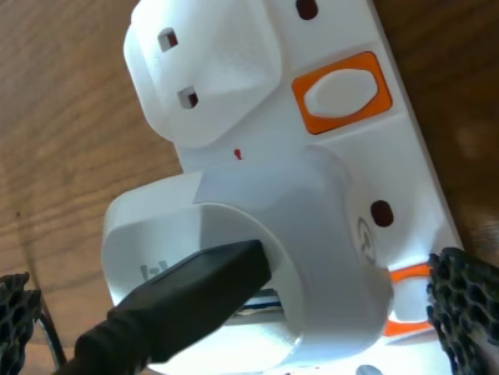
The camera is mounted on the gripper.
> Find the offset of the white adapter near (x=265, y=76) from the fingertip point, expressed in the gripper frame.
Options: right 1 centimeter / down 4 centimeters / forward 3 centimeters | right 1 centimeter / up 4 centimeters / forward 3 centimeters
right 1 centimeter / up 4 centimeters / forward 3 centimeters
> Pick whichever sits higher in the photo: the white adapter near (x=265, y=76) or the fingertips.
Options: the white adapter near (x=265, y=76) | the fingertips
the white adapter near (x=265, y=76)
